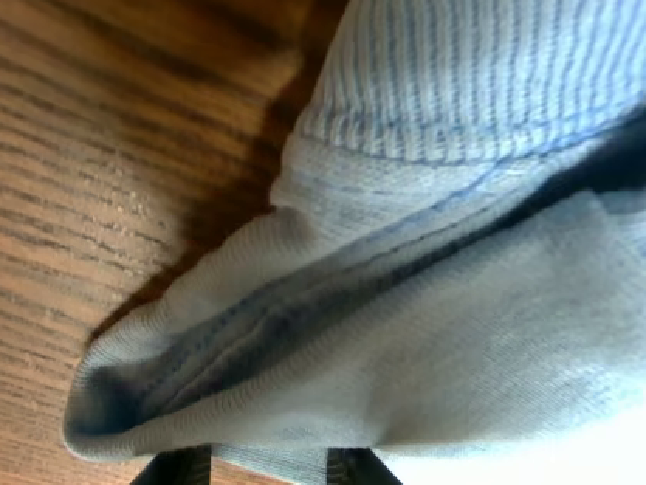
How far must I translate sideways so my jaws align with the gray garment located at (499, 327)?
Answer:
Right: 3.3 cm.
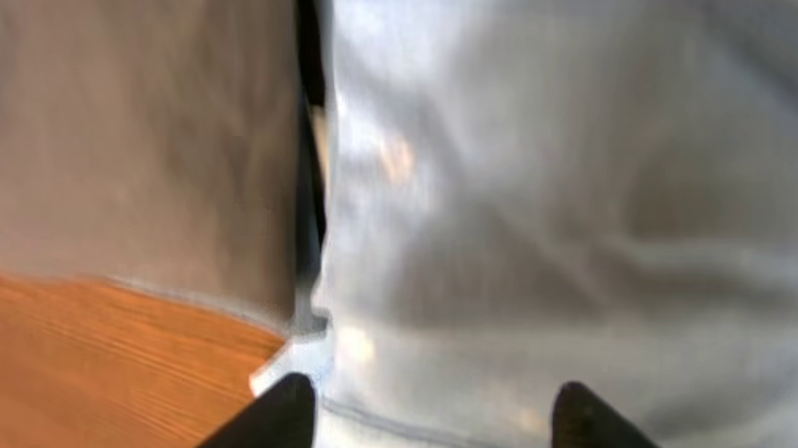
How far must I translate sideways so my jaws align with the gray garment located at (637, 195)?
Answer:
Right: 4.7 cm.
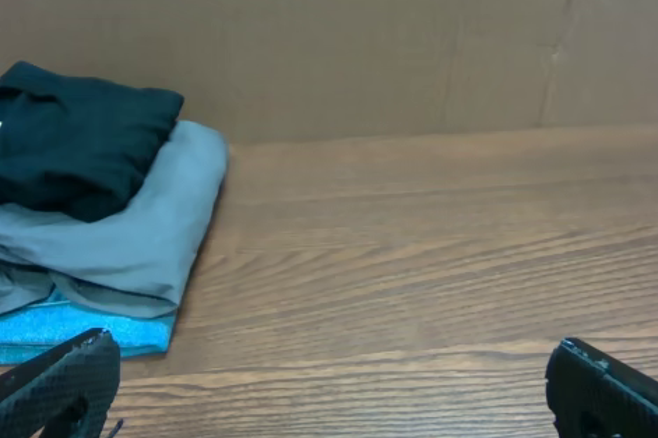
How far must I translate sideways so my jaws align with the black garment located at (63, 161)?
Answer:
Left: 19.7 cm.
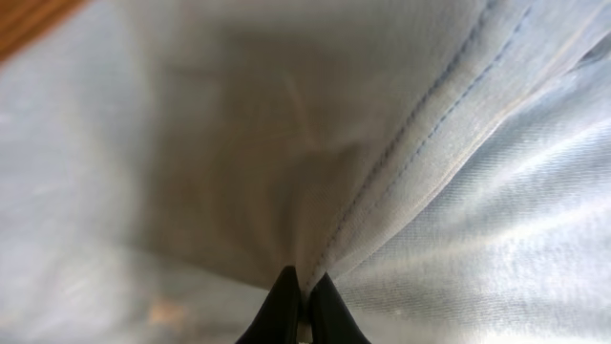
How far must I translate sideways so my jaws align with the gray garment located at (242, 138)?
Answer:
Left: 1.8 cm.
